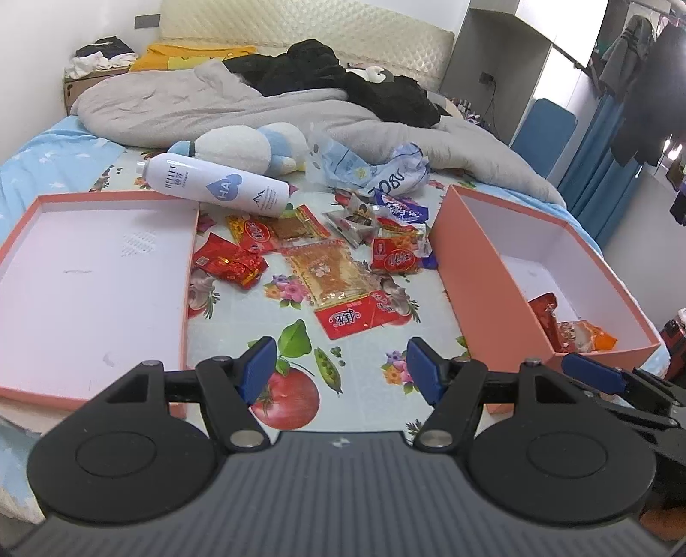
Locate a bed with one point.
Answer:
(51, 142)

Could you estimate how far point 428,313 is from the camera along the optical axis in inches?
16.50

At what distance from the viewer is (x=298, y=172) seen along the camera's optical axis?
0.624 meters

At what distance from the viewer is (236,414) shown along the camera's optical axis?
67 millimetres

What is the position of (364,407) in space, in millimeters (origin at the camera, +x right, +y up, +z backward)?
(22, -137, -295)

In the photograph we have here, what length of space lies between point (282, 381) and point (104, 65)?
185.0 cm

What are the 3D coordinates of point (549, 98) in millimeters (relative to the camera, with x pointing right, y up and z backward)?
(1331, 1095, -1527)

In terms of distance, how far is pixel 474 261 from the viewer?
15.49 inches

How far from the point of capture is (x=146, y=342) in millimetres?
279

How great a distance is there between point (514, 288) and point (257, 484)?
33.0 centimetres

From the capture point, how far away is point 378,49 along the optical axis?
63.30 inches

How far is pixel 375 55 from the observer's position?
1.628m

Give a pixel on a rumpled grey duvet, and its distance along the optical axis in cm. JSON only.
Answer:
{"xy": [205, 98], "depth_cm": 74.1}

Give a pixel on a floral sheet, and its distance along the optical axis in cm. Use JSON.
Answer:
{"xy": [351, 342], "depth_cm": 35.4}

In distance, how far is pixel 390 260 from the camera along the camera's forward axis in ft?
1.500

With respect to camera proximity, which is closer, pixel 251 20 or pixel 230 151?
pixel 230 151

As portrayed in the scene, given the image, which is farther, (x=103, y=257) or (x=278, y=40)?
(x=278, y=40)

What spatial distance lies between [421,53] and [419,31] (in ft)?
0.495

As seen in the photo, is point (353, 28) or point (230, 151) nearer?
point (230, 151)

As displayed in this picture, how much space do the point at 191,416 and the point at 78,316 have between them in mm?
185

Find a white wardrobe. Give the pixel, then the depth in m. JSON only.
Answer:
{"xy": [505, 60], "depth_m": 1.642}
